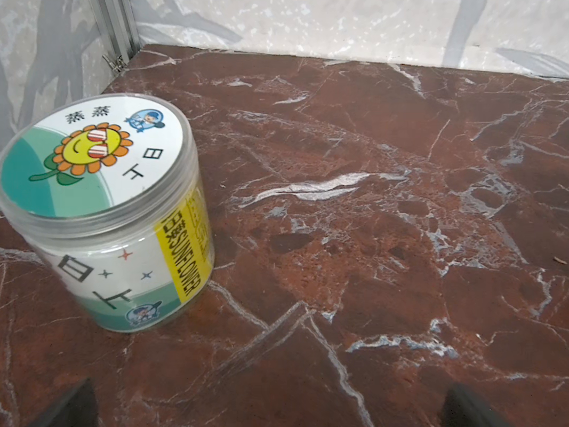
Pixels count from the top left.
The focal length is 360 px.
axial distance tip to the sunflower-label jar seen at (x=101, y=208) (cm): 6.0
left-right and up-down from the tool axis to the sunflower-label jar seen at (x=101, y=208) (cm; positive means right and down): -6.2, -2.4
